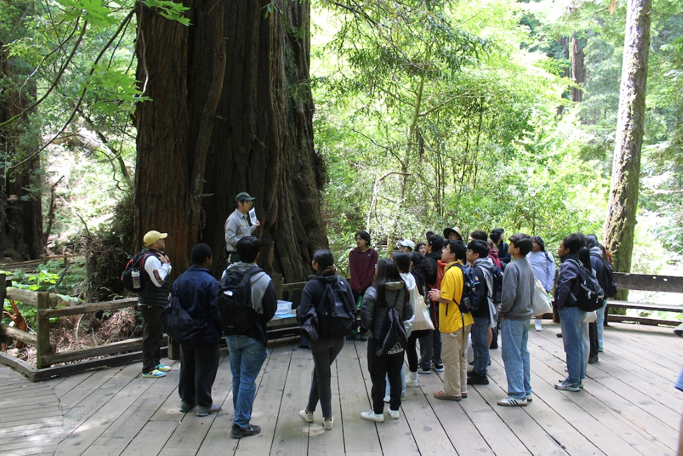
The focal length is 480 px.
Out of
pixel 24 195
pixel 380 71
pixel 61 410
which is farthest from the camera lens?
pixel 24 195

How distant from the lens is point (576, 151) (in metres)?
17.6

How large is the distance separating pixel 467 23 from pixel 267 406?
12.0 meters

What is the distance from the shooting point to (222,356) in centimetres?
625

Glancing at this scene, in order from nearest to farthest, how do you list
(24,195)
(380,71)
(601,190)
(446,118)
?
(380,71) → (446,118) → (24,195) → (601,190)

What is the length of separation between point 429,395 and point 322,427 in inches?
52.8

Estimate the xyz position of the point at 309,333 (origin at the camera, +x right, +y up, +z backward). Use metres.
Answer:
(-0.25, -0.83, -3.81)

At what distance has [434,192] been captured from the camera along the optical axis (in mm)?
12750

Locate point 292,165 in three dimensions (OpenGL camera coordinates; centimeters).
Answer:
(-86, 110, -855)

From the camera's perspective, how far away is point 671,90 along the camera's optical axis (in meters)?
11.1

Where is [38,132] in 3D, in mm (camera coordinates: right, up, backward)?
(-6859, 2153, -10961)

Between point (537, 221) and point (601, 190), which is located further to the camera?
point (601, 190)

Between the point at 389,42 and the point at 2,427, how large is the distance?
796 cm

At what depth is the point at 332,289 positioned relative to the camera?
3.94 meters

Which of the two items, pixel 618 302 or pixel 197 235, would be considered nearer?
pixel 197 235

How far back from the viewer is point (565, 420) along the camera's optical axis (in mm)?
4383

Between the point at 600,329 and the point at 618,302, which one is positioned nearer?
the point at 600,329

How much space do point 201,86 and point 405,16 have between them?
3.73m

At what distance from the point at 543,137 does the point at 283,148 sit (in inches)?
293

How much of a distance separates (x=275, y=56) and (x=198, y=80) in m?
1.41

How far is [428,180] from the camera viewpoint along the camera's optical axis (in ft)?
41.8

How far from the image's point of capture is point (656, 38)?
24484 millimetres

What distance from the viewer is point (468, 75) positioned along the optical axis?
11.3m
